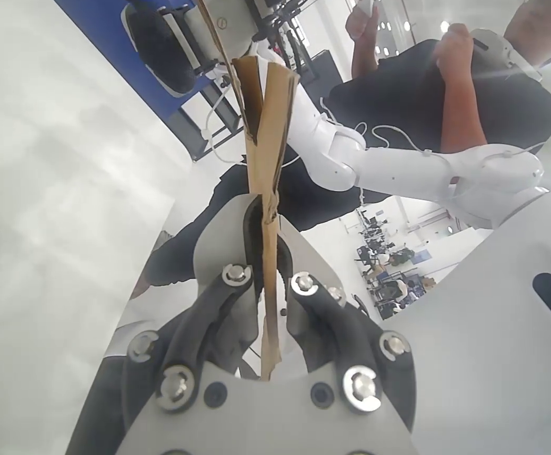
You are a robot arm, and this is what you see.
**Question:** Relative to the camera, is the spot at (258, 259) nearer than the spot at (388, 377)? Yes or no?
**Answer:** No.

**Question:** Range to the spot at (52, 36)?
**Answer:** 0.374 m.

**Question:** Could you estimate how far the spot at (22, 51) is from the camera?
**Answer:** 0.314 m.

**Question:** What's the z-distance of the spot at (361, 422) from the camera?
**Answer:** 0.054 m.

